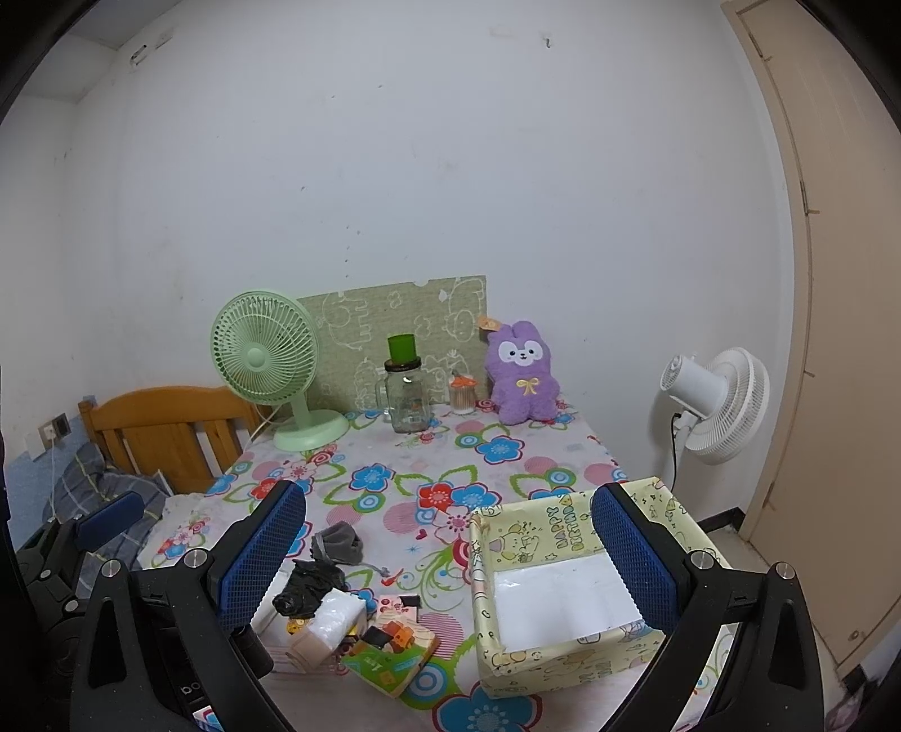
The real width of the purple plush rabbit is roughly 13.6 cm.
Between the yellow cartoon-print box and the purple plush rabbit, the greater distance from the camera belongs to the purple plush rabbit.
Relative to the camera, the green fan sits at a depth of 54.4 cm.
